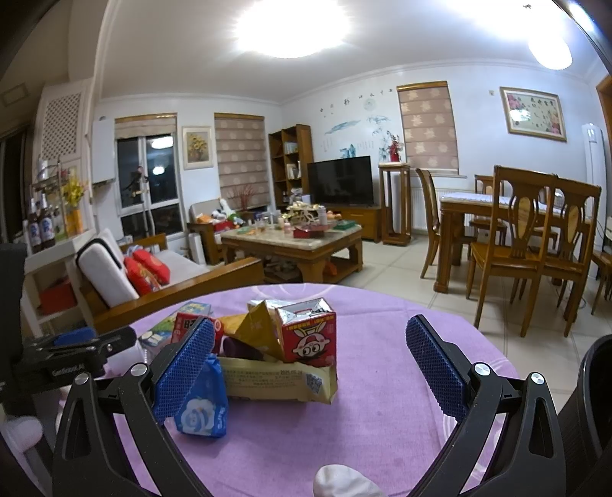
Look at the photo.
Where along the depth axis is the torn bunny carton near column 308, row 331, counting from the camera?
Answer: 0.186 meters.
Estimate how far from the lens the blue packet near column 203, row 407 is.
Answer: It's 0.166 meters away.
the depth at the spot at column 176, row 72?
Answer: 2.137 meters.
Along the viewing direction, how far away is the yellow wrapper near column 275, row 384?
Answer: It's 0.188 meters away.
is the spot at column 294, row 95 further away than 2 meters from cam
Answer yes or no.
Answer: Yes
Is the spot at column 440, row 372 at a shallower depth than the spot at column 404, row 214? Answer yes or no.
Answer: Yes
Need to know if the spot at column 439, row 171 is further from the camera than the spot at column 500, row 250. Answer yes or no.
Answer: Yes
